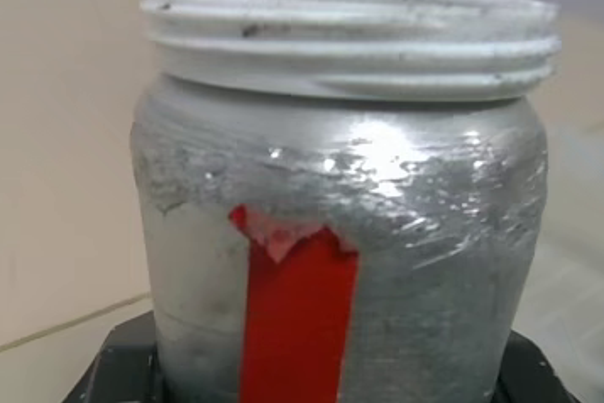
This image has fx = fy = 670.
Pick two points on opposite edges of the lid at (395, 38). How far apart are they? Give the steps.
Actual size ≈ 3.9 cm
Edge pixels: (148, 29), (559, 45)
Size in the image = √((559 − 148)² + (45 − 29)²) = 411 px
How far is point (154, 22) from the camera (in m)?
0.063
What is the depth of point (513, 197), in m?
0.062
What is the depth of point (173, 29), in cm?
6.2
